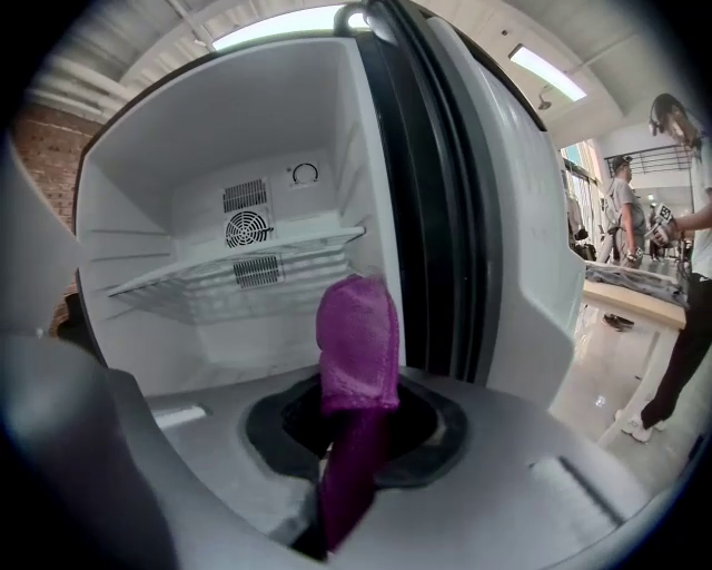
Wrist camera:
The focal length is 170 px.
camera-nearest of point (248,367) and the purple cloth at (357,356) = the purple cloth at (357,356)
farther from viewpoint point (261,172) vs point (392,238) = point (261,172)
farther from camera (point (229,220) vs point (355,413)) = point (229,220)
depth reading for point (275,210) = 255 millimetres
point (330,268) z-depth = 301 millimetres
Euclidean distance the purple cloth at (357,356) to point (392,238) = 75 millimetres
